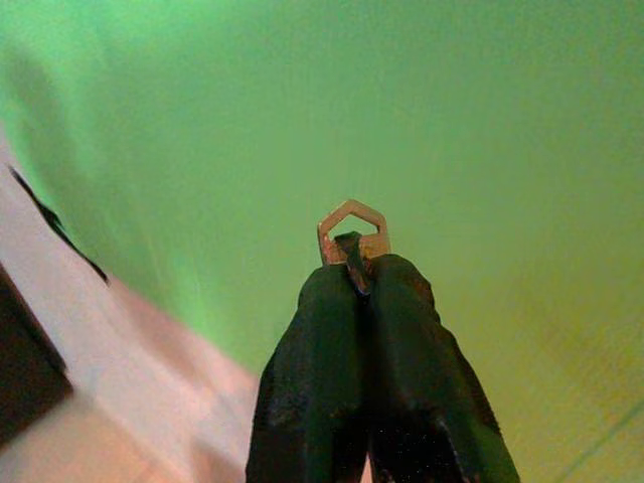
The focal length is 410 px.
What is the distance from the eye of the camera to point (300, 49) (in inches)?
5.92

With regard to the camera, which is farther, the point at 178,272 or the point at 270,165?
the point at 178,272

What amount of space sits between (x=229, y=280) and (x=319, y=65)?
15.8 centimetres

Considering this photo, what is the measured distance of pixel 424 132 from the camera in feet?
0.451

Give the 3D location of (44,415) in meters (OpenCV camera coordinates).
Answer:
(-0.573, 0.368, 0.841)

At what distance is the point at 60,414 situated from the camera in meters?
0.870

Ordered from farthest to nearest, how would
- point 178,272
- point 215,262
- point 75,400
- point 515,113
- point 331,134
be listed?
point 75,400 → point 178,272 → point 215,262 → point 331,134 → point 515,113

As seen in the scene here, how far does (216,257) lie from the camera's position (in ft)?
0.851

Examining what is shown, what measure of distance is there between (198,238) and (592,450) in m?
0.227

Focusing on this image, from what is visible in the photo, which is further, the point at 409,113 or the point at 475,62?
the point at 409,113

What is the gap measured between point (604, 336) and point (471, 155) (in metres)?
0.075

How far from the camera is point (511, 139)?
0.121 metres

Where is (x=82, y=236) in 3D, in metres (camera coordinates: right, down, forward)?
(-0.232, 0.000, 0.392)

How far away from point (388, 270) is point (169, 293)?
288 millimetres

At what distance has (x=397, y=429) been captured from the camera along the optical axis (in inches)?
2.32

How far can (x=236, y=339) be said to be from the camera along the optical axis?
303 mm

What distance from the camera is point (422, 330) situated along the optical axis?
67 millimetres
